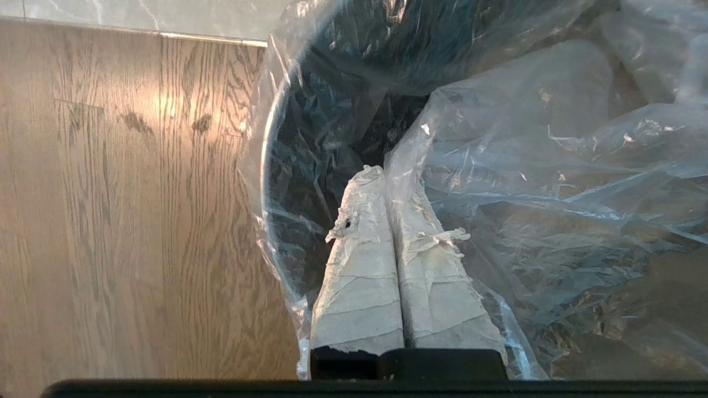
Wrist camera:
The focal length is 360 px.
The surface at (x=38, y=267) to the surface at (x=48, y=245), how far?
A) 0.240 m
B) 0.075 m
C) 0.135 m
D) 0.429 m
B) 0.075 m
Report the depth value at the surface at (x=38, y=267).
A) 2.820 m
B) 0.772 m
C) 1.831 m
D) 1.189 m
B) 0.772 m
what is distance of the surface at (x=160, y=108) to the camera
A) 0.562 m
B) 0.341 m
A) 0.562 m
